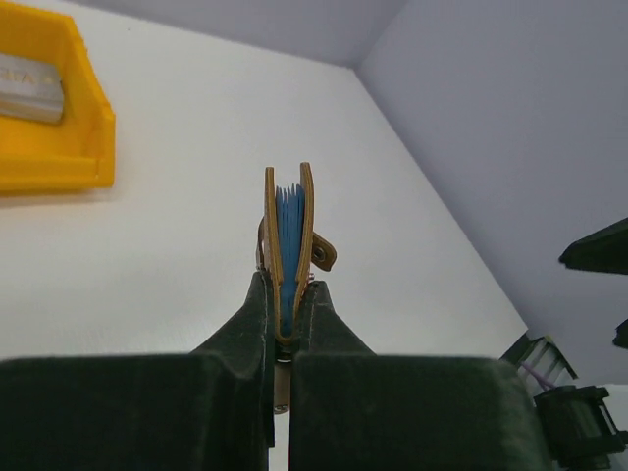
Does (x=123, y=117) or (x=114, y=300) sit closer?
(x=114, y=300)

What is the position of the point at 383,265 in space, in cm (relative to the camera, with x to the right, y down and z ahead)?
(10.2, 3.9, 58.9)

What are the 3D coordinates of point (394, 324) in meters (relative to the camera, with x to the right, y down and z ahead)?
(0.109, 0.117, 0.533)

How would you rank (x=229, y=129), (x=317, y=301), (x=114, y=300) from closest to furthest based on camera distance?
(x=317, y=301), (x=114, y=300), (x=229, y=129)

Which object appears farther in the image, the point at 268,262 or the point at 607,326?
the point at 607,326

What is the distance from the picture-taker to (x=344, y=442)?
29 millimetres

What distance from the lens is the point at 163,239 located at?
15.83 inches

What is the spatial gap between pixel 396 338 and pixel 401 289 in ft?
0.281

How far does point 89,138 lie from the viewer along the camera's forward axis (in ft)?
1.199

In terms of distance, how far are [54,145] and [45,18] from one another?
123 mm

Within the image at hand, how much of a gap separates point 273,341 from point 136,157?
0.419m

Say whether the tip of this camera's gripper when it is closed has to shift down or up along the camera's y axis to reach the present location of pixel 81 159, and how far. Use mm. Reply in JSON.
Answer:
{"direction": "up", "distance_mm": 93}

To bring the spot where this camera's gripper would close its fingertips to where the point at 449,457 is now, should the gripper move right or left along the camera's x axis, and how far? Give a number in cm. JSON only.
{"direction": "right", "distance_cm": 1.6}

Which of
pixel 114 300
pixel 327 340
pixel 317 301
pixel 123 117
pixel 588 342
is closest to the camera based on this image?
pixel 327 340

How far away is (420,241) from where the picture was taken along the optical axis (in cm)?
68.4

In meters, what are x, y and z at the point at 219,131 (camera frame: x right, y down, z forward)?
(-0.137, -0.153, 0.540)

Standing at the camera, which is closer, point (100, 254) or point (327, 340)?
point (327, 340)

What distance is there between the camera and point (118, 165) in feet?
1.375

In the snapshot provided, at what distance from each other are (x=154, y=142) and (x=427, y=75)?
61.7cm

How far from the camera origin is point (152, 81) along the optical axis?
20.35 inches

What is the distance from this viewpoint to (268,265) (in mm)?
134

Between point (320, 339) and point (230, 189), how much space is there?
0.431 metres

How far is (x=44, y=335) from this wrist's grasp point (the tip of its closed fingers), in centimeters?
26.3

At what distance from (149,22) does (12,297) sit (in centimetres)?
47.5

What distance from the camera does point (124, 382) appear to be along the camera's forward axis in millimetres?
32

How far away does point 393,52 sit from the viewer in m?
0.871

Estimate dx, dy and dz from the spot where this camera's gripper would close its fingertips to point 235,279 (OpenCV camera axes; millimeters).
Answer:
(-83, 24, 277)
